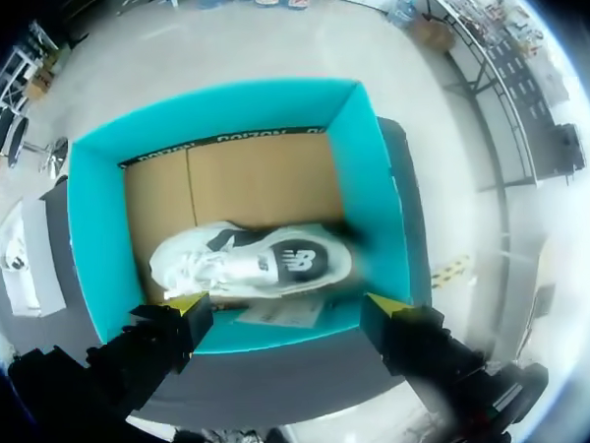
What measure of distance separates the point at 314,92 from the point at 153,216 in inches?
12.40

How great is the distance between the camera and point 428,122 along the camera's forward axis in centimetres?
134.7

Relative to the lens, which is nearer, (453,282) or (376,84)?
(376,84)

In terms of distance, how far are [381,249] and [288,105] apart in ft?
0.746

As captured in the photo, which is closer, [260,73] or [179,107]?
[179,107]

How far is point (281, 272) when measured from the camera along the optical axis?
25.5 centimetres

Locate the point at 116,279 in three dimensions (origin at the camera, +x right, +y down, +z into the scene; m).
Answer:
(-0.272, 0.089, 0.221)

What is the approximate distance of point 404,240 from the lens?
210 millimetres

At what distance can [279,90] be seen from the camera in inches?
8.13

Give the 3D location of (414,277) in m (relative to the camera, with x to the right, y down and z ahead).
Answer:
(0.260, 0.120, 0.388)

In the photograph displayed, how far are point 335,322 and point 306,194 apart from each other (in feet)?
0.677

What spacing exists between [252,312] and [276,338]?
0.296ft

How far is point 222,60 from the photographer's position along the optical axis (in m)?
1.063

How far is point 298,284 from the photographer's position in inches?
10.04

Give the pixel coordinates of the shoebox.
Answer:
(89, 228)

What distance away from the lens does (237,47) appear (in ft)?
3.538

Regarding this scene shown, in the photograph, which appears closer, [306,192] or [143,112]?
[143,112]

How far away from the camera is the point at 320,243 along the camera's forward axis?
0.834ft
